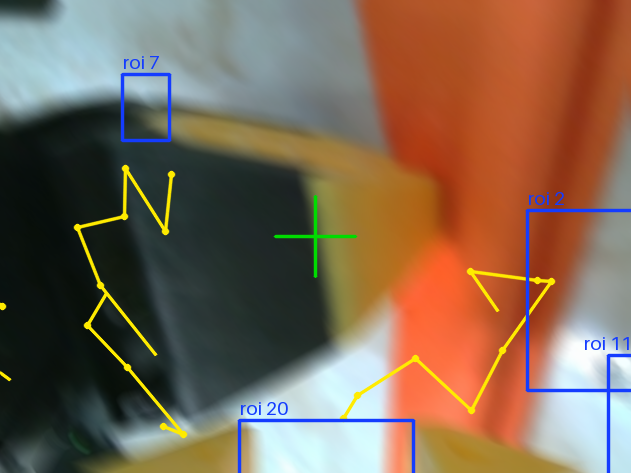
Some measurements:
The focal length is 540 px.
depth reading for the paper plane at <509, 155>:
104 mm
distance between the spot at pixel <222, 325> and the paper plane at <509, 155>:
63 mm
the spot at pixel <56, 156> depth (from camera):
89 mm
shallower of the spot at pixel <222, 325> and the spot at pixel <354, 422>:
the spot at pixel <222, 325>
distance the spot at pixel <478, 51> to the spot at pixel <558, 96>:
19 mm
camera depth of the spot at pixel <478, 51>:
106 mm
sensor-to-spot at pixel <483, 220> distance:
112 mm
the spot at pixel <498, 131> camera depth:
105 mm
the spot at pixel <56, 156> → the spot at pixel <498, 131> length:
80 mm
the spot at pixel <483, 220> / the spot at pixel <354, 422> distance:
85 mm
